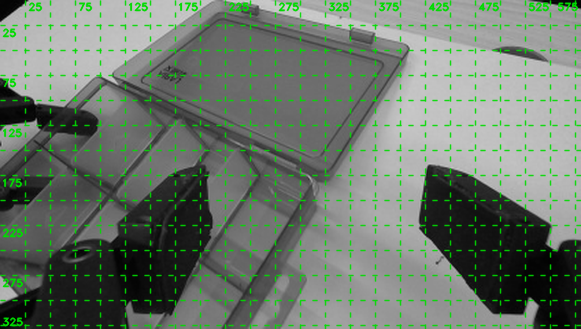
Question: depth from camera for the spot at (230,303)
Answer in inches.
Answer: 6.8 in

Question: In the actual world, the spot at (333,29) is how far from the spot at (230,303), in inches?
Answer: 8.9 in

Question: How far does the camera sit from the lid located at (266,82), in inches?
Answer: 9.6 in

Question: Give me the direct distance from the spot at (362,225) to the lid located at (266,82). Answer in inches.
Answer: 5.4 in

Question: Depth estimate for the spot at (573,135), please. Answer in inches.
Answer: 7.1 in

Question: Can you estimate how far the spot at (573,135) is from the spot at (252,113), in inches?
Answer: 8.3 in

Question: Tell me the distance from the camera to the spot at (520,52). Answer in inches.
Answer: 9.6 in

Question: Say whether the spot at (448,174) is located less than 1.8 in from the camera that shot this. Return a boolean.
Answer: false

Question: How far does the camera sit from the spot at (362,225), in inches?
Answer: 7.1 in

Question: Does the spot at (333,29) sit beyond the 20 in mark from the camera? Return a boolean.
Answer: false

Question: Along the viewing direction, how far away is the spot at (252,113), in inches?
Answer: 9.1 in

